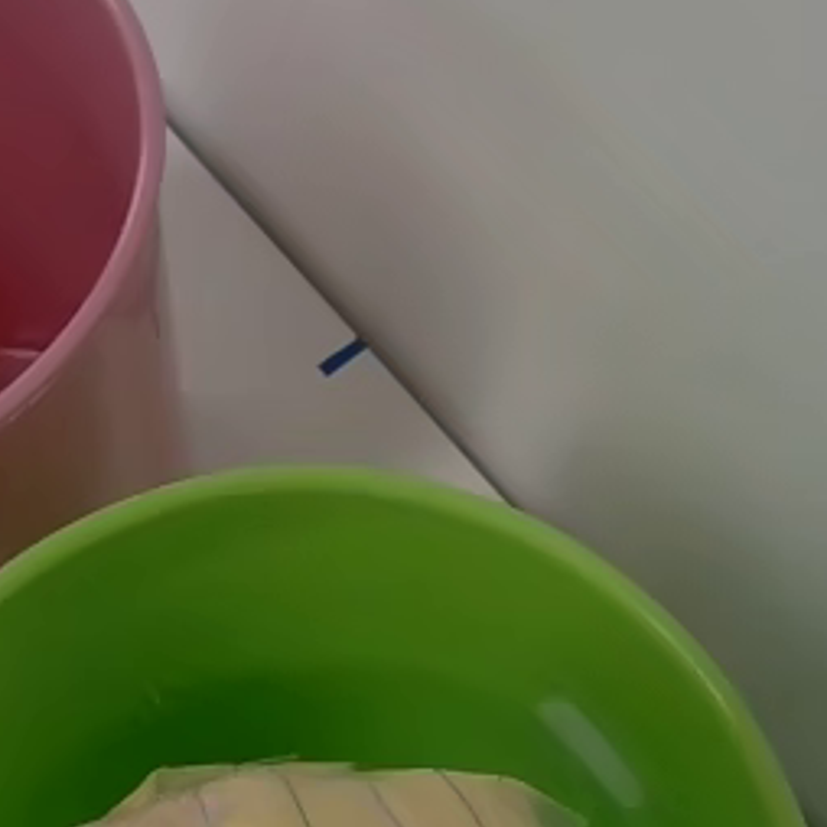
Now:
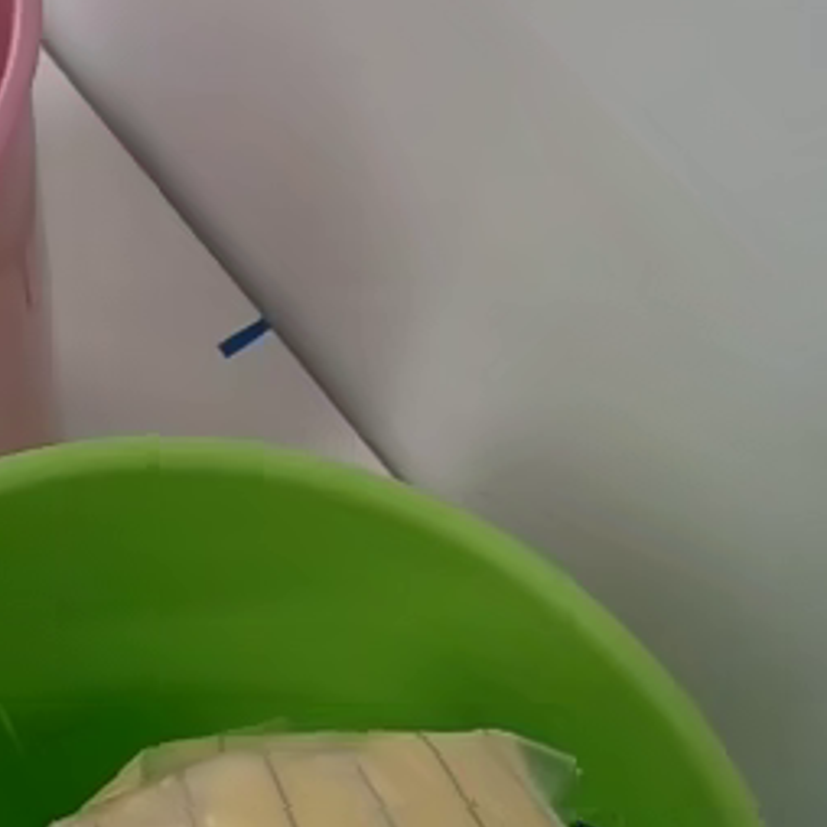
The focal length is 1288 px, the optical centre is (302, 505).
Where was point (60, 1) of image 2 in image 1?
[164, 68]
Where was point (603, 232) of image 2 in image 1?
[646, 263]
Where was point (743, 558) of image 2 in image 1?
[789, 538]
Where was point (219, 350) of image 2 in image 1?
[321, 369]
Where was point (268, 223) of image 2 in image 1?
[359, 257]
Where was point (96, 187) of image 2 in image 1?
[204, 231]
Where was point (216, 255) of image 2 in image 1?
[315, 285]
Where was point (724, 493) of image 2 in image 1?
[767, 482]
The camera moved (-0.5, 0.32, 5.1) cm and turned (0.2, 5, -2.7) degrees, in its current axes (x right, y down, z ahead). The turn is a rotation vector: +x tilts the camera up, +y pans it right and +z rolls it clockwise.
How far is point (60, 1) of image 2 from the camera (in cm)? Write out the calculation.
In image 1: (164, 68)
Lens distortion: small
Corrected for the turn = (164, 68) rotated by (-0.2, -5, 2.7) degrees = (70, 59)
Parallax in y = 59 - 1 = 58 px
Pixels from centre = 59 - 505 = -446 px
Depth = (focal length * move down - pixels from centre * move ahead) / parallax = (1288 * 0.32 - (-446) * 5.1) / 58 = (412.16 - (-2274.6)) / 58 = 2686.76 / 58 = 46.3 cm
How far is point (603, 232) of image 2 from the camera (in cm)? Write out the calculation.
In image 1: (646, 263)
Lens distortion: small
Corrected for the turn = (646, 263) rotated by (-0.2, -5, 2.7) degrees = (538, 286)
Parallax in x = 538 - 603 = -65 px
Pixels from centre = 538 - 302 = 236 px
Depth = (focal length * move right - pixels from centre * move ahead) / parallax = (1288 * (-0.5) - 236 * 5.1) / (-65) = (-644 - 1203.6) / (-65) = -1847.6 / (-65) = 28.4 cm
